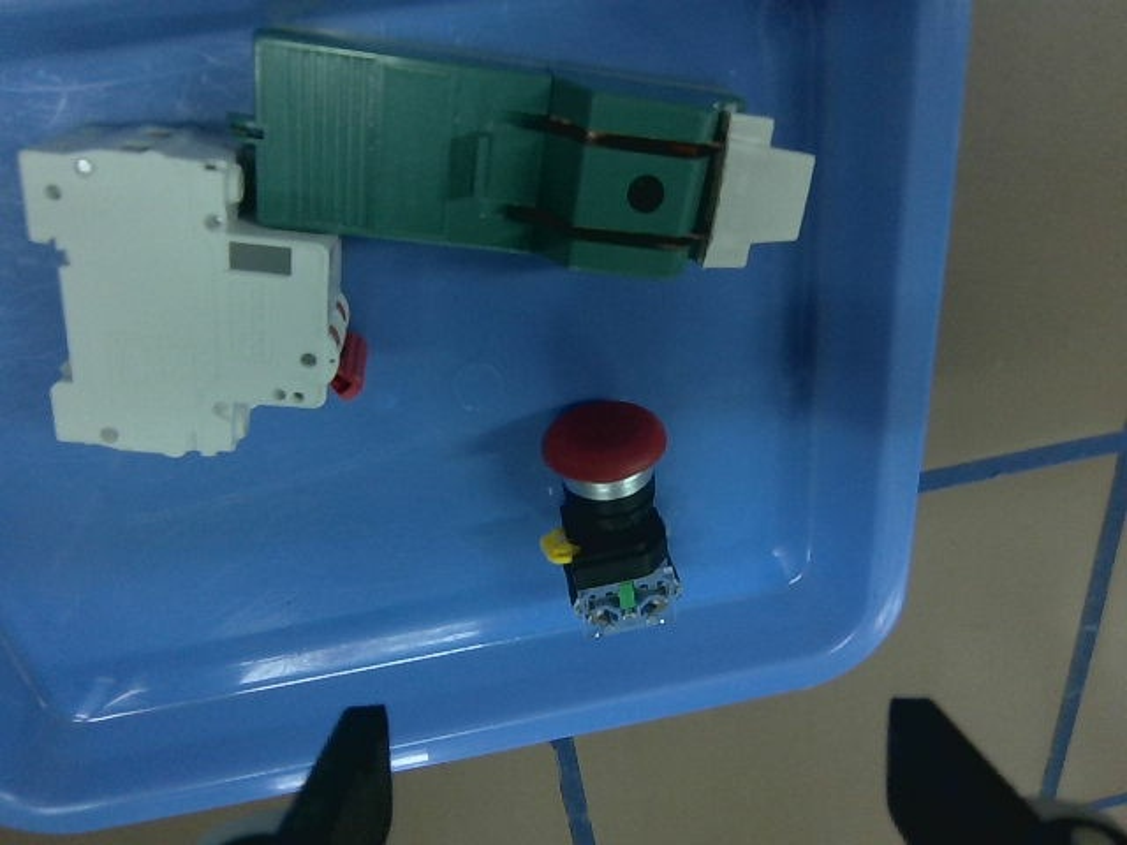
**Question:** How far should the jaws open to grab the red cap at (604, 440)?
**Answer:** roughly 3.7cm

